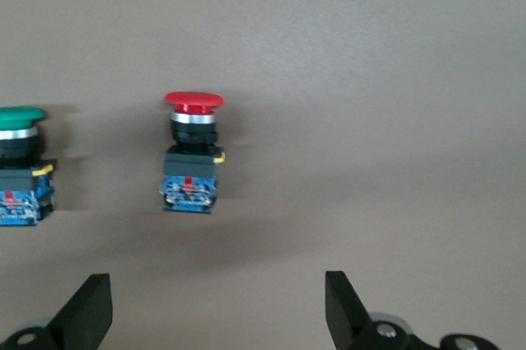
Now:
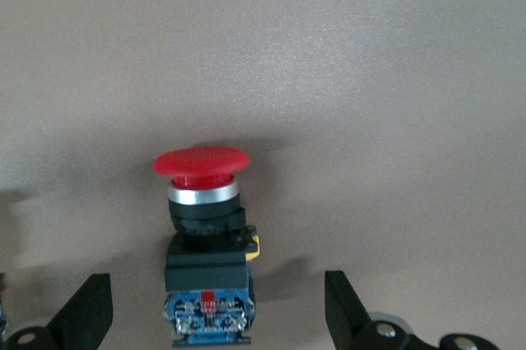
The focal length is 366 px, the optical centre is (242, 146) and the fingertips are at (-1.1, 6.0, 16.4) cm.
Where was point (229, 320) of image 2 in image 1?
[199, 197]
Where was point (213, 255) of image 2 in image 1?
[194, 156]
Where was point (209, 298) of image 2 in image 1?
[188, 182]
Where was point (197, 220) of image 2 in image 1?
[186, 133]
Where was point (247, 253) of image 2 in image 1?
[215, 158]
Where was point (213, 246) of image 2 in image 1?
[195, 151]
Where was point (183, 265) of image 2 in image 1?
[175, 160]
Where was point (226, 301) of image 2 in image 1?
[199, 185]
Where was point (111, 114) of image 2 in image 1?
[139, 63]
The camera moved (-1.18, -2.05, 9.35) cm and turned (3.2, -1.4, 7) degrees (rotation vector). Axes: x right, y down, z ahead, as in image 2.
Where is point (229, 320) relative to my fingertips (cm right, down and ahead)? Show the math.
In image 1: (199, 197)
Lens distortion: small
Without the rotation = (199, 197) rotated by (-3.2, 1.4, -7) degrees = (215, 222)
Disparity in y = 222 − 320 = -98 px
Pixels from centre = 222 − 146 = 76 px
Depth = (focal length × move down − pixels from centre × move ahead) ÷ disparity = (366 × (-2.05) − 76 × 9.35) ÷ (-98) = (-750.3 − 710.6) ÷ (-98) = -1460.9 ÷ (-98) = 14.9 cm
Right of the camera = (x − centre x) × depth ÷ focal length = (229 − 242) × 14.9 ÷ 366 = -0.5 cm
Down from the camera = (y − centre y) × depth ÷ focal length = (320 − 146) × 14.9 ÷ 366 = 7.1 cm
Offset = (right, down, depth) − fingertips = (-0.5, 7.1, 14.9) − (-1.1, 6.0, 16.4) = (0.6, 1.1, -1.5) cm
Would the fingertips close on that exact spot? maybe
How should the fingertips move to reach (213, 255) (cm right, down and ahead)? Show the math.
In image 1: (194, 156)
Lens distortion: small
Without the rotation = (194, 156) rotated by (-3.2, 1.4, -7) degrees = (206, 182)
Disparity in y = 182 − 255 = -73 px
Pixels from centre = 182 − 146 = 36 px
Depth = (focal length × move down − pixels from centre × move ahead) ÷ disparity = (366 × (-2.05) − 36 × 9.35) ÷ (-73) = (-750.3 − 336.6) ÷ (-73) = -1086.9 ÷ (-73) = 14.9 cm
Right of the camera = (x − centre x) × depth ÷ focal length = (213 − 242) × 14.9 ÷ 366 = -1.2 cm
Down from the camera = (y − centre y) × depth ÷ focal length = (255 − 146) × 14.9 ÷ 366 = 4.4 cm
Offset = (right, down, depth) − fingertips = (-1.2, 4.4, 14.9) − (-1.1, 6.0, 16.4) = (-0.1, -1.6, -1.5) cm
Would the fingertips close on that exact spot? maybe
